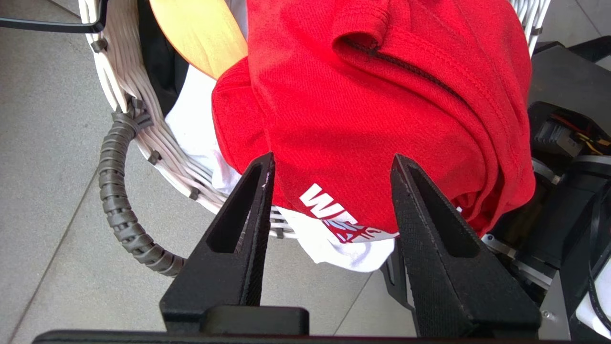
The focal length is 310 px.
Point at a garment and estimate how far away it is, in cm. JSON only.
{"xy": [363, 96], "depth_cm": 16.4}
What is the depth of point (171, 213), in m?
0.538
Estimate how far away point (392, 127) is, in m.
0.166
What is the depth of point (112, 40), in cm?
19.7
